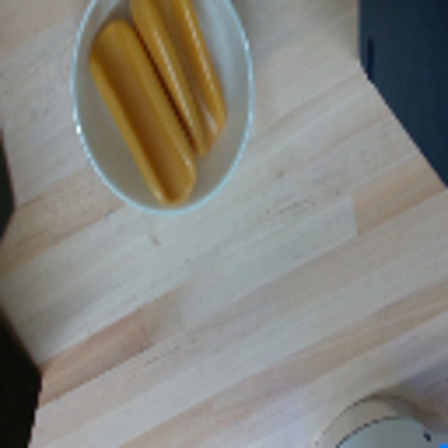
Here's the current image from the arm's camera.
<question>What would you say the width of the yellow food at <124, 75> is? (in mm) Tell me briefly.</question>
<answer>roughly 32mm</answer>
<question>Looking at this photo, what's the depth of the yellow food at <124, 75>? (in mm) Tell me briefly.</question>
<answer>The yellow food at <124, 75> sits about 272mm away.</answer>
